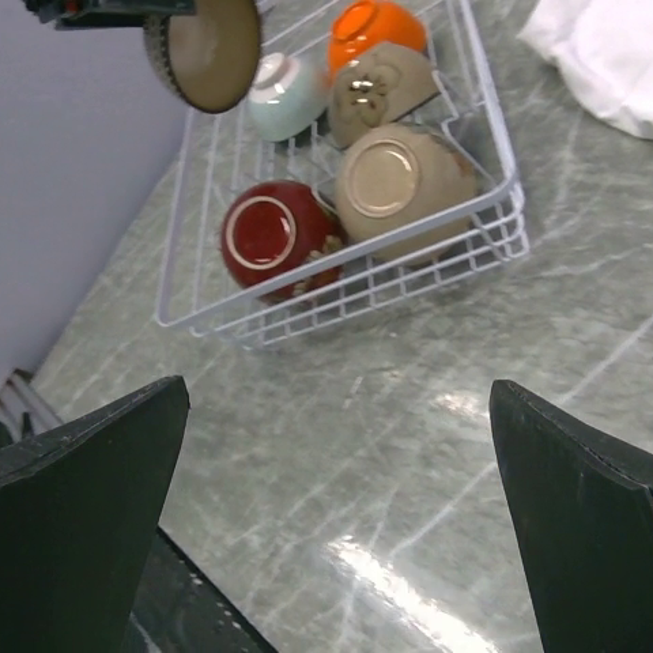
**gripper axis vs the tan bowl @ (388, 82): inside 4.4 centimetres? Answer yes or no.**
no

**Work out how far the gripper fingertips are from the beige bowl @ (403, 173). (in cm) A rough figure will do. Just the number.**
27

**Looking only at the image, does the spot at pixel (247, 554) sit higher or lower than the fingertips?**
lower

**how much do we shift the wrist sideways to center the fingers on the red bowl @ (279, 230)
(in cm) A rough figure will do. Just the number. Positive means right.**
-6

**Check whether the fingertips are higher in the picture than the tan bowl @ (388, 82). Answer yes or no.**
no

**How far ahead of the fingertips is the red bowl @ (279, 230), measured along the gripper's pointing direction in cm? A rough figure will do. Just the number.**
25

